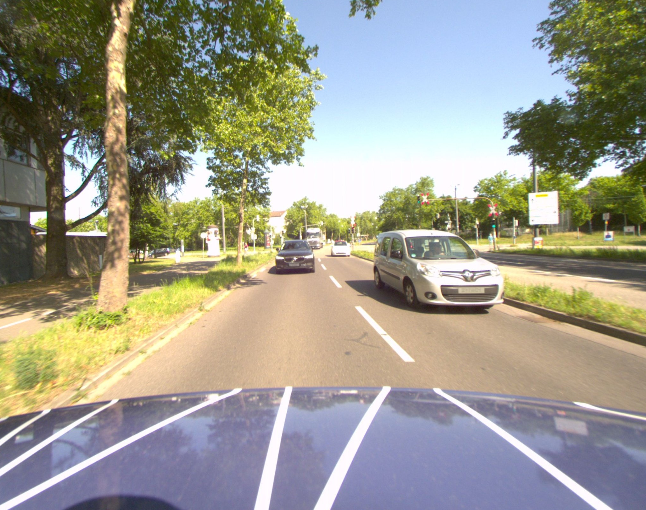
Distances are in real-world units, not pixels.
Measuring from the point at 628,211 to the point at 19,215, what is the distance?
7028 cm

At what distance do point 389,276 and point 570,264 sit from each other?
16.0 m

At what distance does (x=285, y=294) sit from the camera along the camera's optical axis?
31.1 feet

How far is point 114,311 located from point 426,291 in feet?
20.9

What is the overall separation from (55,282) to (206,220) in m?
67.9

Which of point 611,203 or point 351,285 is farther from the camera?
point 611,203

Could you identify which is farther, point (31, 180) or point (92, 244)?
point (92, 244)

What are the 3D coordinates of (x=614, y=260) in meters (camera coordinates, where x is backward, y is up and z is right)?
(-17.97, -0.25, 15.78)

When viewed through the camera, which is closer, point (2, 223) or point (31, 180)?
point (2, 223)

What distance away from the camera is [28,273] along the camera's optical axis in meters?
12.7

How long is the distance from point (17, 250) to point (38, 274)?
1.74 metres

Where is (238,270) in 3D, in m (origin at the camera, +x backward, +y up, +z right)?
(-15.01, -0.80, -4.59)

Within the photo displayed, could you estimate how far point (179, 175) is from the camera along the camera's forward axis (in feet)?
47.7

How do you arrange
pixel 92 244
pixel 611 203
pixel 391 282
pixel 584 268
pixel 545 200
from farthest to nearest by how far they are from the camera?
pixel 611 203, pixel 545 200, pixel 92 244, pixel 584 268, pixel 391 282

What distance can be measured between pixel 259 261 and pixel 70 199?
444 inches

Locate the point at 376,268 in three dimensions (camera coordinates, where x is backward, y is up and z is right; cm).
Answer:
(-906, -39, 155)

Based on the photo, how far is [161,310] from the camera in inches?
244

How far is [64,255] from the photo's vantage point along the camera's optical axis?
38.2 ft

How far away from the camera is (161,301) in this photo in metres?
7.68

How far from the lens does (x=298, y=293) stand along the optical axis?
31.1ft

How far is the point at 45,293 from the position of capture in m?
9.44

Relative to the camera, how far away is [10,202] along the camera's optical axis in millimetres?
11396

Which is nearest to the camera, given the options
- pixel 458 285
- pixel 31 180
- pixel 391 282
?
pixel 458 285
